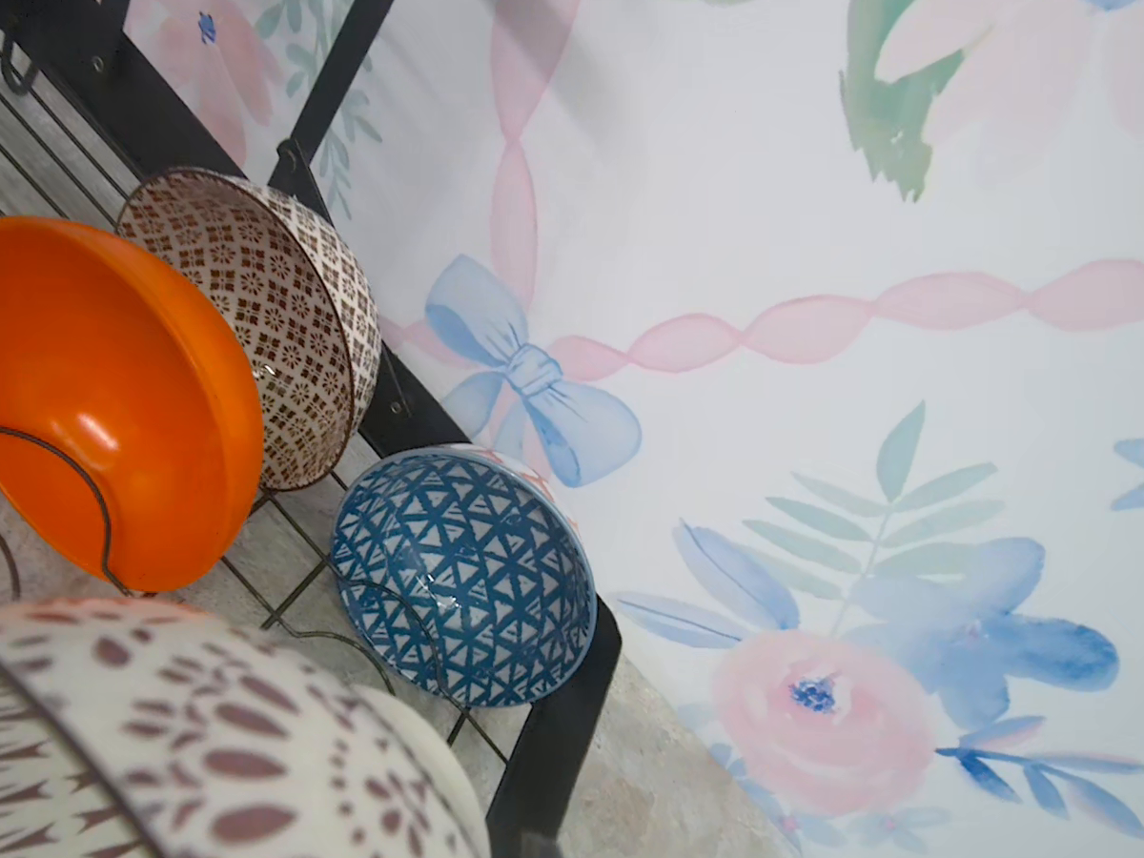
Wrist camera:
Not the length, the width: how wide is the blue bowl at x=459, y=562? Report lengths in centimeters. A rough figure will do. About 12 centimeters.
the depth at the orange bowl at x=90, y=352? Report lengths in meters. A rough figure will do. About 0.22 meters.
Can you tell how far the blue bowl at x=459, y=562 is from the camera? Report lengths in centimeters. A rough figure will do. About 31 centimeters.
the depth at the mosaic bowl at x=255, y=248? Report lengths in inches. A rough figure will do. About 9 inches.
